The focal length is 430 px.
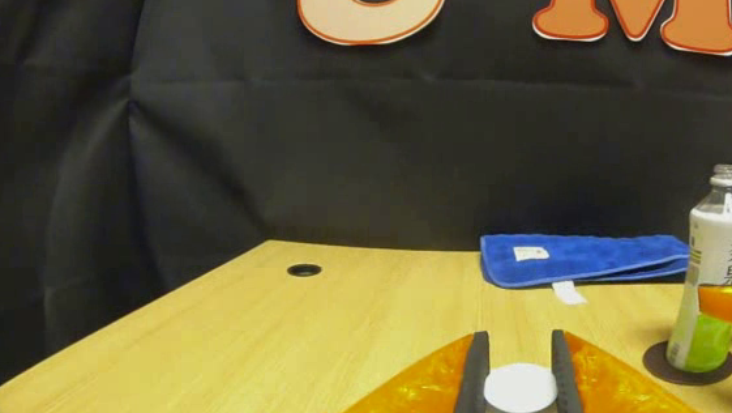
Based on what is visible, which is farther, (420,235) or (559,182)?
(420,235)

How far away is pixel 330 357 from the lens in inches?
16.04

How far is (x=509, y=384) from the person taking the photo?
0.11 meters

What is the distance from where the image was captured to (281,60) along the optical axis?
664 mm

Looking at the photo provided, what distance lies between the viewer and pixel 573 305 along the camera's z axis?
0.47 meters

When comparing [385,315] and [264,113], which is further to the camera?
[264,113]

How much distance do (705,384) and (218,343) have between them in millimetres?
482

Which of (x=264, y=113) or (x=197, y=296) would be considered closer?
(x=197, y=296)

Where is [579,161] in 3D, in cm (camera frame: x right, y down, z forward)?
(32.9, -7.7, 58.0)

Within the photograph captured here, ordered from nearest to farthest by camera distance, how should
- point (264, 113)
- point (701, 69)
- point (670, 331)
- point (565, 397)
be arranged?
point (565, 397)
point (670, 331)
point (701, 69)
point (264, 113)

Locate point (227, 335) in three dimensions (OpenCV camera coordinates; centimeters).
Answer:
(-16.9, 16.4, 44.3)

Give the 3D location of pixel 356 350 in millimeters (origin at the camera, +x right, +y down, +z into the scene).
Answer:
(-20, 170, 419)

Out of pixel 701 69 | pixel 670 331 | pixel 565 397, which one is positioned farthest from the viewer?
pixel 701 69

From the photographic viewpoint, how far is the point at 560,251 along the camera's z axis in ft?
1.94

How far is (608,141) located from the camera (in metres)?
0.55

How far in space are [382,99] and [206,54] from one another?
0.35 metres

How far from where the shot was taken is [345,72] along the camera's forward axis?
2.104 ft

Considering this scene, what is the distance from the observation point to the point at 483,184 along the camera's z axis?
2.110 feet

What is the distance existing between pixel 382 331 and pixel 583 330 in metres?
0.23

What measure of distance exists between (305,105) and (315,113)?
22 mm

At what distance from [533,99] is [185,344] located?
59.9cm

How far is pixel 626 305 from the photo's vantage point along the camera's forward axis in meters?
0.44

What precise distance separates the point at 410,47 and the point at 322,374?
0.52 metres
